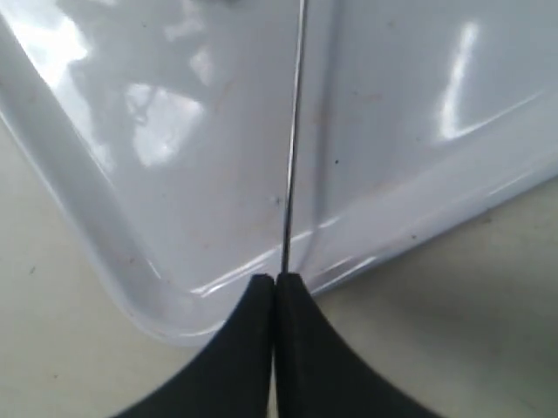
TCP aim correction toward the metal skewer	Right 1 centimetre; up 5 centimetres.
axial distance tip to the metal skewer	4 centimetres.
